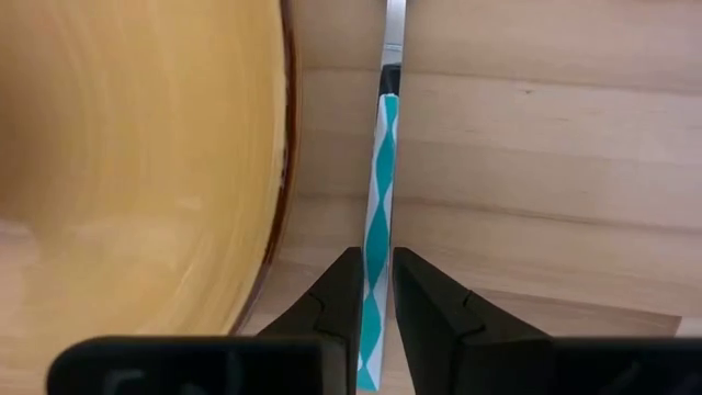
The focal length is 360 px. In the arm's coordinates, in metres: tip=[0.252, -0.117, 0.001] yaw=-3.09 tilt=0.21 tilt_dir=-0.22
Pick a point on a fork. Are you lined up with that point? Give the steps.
Fork: at (377, 198)
Where the gripper would land: (383, 257)
Offset right in the image ≈ -0.002 m
Offset up in the image ≈ 0.018 m
Image right, in the arm's axes = (cos(yaw), sin(yaw)) = (cos(-3.09), sin(-3.09)) = (-0.999, -0.052)
Image up, in the arm's axes = (-sin(yaw), cos(yaw)) = (0.052, -0.999)
Move = offset right × image right + offset up × image up = -0.002 × (-0.999, -0.052) + 0.018 × (0.052, -0.999) = (0.003, -0.018) m
Goal = tip + move = (0.252, -0.117) + (0.003, -0.018) = (0.255, -0.135) m
Distance to move = √(0.003² + (-0.018)²) = 0.018 m
Lined up (within 0.02 m)? 0.018 < 0.02, so yes
